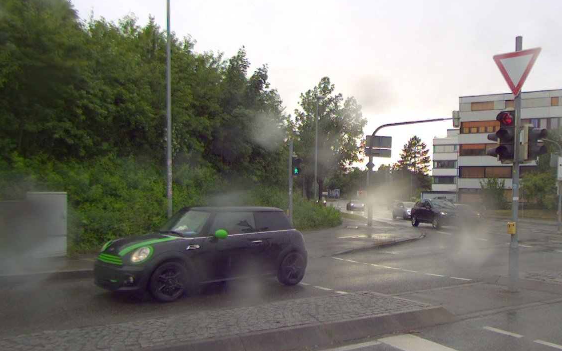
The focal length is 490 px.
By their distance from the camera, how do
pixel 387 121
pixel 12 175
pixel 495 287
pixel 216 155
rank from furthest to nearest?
pixel 387 121
pixel 216 155
pixel 12 175
pixel 495 287

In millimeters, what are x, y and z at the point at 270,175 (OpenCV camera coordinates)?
(-581, 5, 31347)

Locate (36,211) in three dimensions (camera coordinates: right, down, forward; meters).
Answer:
(-5.50, 0.80, 11.74)

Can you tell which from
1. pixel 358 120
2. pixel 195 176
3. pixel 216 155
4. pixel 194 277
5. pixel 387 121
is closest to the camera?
pixel 194 277

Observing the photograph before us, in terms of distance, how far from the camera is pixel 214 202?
19.2 m

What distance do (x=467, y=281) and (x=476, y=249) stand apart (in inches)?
288

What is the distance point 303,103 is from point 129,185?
35.7m

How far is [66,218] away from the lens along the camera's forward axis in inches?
519

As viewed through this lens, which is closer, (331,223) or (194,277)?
(194,277)

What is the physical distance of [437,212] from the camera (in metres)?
27.9

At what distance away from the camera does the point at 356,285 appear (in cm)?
853

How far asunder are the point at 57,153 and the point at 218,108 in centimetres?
764

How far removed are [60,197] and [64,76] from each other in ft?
15.5

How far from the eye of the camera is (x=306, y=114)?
59993mm

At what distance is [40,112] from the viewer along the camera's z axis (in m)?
14.8

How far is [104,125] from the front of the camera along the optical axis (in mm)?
17520

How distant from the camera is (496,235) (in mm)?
8277

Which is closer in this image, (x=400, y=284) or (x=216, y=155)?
(x=400, y=284)

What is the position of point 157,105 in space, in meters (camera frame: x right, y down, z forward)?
(-4.74, -2.57, 19.84)

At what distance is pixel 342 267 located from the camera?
35.1 feet

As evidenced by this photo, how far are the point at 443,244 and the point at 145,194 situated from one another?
10259 millimetres

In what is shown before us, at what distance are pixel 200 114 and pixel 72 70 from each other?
5.44 meters

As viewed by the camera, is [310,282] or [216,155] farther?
[216,155]
